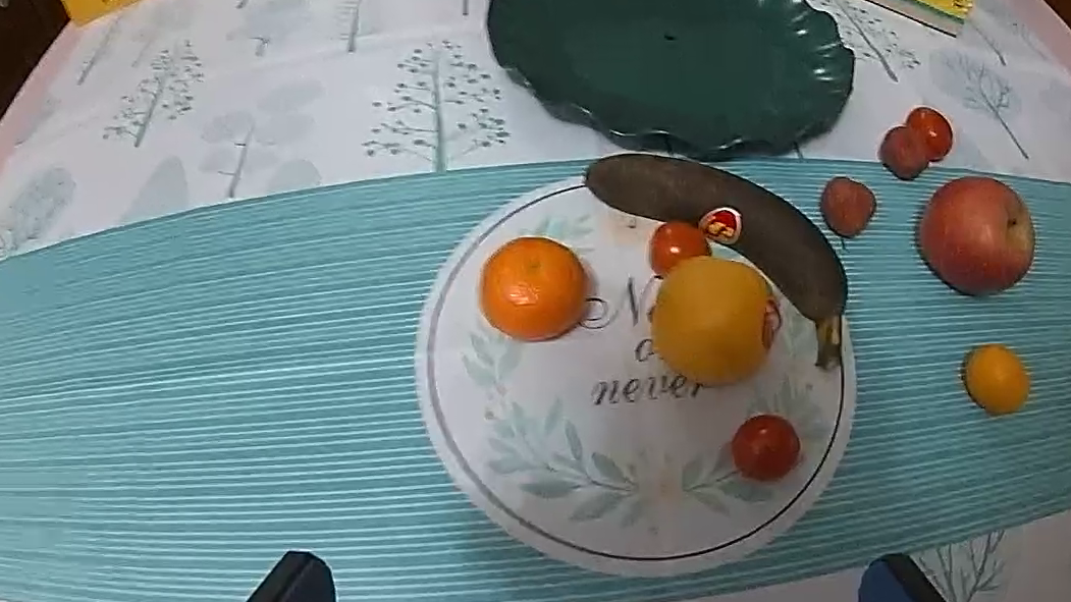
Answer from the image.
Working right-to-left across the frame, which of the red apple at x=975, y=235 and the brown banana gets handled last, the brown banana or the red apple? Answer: The brown banana
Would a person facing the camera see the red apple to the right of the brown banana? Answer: No
